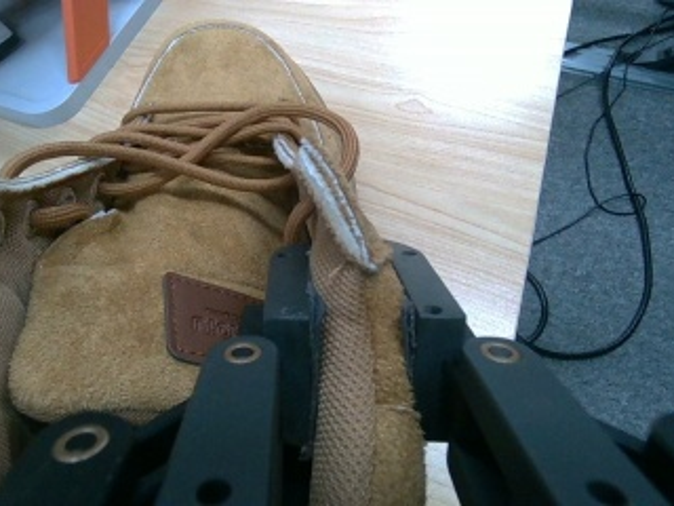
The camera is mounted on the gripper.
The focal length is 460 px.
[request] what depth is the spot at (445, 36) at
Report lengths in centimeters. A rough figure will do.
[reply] roughly 30cm
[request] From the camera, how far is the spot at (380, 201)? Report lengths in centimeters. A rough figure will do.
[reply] roughly 25cm
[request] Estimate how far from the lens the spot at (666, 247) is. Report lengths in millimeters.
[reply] roughly 973mm
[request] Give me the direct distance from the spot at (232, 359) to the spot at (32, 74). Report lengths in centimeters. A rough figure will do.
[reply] roughly 30cm
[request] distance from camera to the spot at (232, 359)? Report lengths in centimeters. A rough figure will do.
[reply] roughly 7cm
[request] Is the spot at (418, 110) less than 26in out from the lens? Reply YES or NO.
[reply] YES
